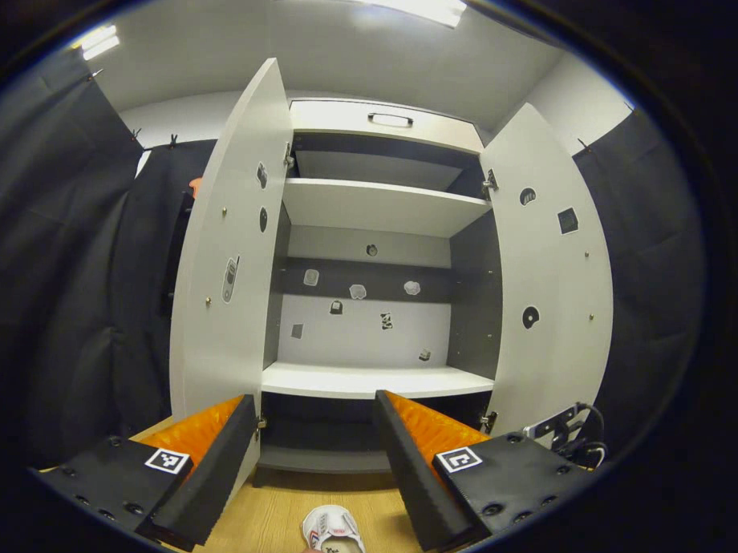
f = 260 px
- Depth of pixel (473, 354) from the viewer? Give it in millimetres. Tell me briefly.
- Roughly 564 mm from the viewpoint.
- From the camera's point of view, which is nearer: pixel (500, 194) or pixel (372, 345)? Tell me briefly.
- Going with pixel (500, 194).
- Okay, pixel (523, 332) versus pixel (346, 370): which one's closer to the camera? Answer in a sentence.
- Pixel (523, 332) is closer.
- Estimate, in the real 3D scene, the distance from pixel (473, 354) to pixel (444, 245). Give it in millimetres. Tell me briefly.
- Approximately 378 mm.
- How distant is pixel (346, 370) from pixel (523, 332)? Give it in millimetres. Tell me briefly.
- roughly 410 mm
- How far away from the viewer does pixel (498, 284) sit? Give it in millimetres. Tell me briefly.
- 500 mm from the camera.
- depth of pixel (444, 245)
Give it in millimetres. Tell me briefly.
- Roughly 771 mm.
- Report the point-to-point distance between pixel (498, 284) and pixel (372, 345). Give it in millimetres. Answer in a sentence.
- I'd say 384 mm.
